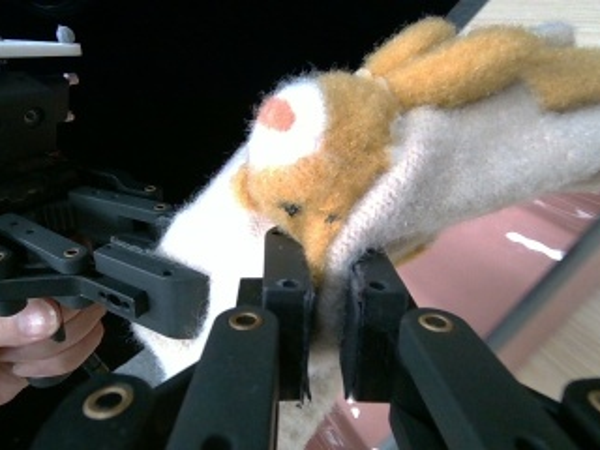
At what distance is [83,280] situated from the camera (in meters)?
0.13

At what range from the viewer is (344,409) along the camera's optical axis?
0.32 m

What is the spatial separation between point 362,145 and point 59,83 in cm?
15.7

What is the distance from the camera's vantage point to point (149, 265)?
0.13m

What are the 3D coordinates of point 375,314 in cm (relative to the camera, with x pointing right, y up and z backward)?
(1.4, -1.6, -7.6)

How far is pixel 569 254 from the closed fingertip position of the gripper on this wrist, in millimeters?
149

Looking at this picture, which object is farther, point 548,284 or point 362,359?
point 548,284

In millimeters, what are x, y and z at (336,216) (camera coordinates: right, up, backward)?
(8, 2, -93)

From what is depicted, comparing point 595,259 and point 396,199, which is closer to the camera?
point 396,199

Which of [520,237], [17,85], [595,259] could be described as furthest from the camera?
[520,237]

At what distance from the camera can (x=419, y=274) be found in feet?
1.07

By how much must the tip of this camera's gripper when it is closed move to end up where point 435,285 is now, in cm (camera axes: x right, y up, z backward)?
(10.1, -4.0, -20.5)

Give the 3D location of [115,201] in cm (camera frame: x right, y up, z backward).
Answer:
(-8.1, 1.0, -17.3)

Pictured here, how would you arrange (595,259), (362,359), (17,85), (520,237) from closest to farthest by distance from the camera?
(362,359)
(17,85)
(595,259)
(520,237)

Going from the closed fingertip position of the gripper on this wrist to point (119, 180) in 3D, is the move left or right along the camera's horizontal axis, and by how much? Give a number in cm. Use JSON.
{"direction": "left", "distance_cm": 8.8}

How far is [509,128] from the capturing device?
0.09 m

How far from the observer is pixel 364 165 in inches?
3.52

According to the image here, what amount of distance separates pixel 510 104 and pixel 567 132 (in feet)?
0.04

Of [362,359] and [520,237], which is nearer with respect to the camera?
[362,359]

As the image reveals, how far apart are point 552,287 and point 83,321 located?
0.22 meters

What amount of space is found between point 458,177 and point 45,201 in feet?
0.55

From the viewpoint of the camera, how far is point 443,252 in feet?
1.07

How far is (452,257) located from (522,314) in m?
0.13

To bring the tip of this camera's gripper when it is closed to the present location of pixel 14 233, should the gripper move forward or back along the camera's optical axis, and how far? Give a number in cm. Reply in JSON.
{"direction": "forward", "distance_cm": 2.2}

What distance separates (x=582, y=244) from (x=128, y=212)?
206mm

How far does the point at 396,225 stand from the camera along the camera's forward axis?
0.09m

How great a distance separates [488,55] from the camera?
0.09m
